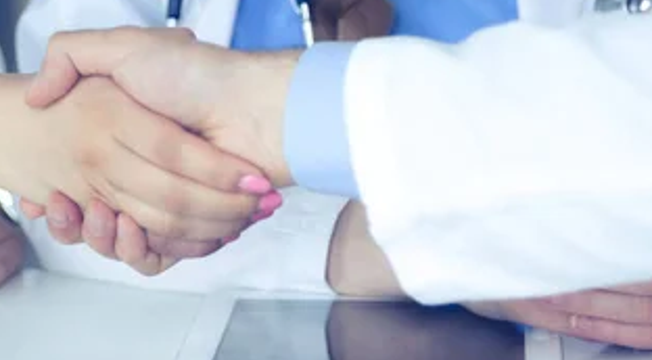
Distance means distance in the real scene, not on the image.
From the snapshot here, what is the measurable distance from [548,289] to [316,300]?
9.5 inches

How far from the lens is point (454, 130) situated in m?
0.78

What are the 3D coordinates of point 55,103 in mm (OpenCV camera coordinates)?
(-183, -52, 1062)

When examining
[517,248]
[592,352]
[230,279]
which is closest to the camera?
[517,248]

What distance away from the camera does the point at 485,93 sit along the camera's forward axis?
0.78 meters

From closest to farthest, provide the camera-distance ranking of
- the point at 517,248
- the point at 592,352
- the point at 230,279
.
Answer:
the point at 517,248 < the point at 592,352 < the point at 230,279

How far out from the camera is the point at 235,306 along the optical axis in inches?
39.8

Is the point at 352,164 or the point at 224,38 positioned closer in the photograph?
the point at 352,164

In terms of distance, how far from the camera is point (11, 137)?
1078mm

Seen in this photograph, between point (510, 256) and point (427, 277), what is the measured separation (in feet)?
0.15

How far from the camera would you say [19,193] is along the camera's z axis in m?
1.11

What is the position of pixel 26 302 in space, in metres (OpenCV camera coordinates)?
(-0.20, 0.08, 1.05)

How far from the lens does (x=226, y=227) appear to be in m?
1.04

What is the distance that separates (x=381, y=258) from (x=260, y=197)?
107 millimetres

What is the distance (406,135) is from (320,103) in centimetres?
8

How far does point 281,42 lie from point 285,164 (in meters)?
0.38

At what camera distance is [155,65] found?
101 cm

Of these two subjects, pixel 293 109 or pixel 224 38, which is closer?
pixel 293 109

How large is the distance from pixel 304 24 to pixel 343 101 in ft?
1.32

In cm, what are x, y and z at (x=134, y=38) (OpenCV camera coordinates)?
(-12, -9, 102)

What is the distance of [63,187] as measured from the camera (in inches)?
42.9

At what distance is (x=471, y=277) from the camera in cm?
81

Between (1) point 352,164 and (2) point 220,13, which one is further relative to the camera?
(2) point 220,13
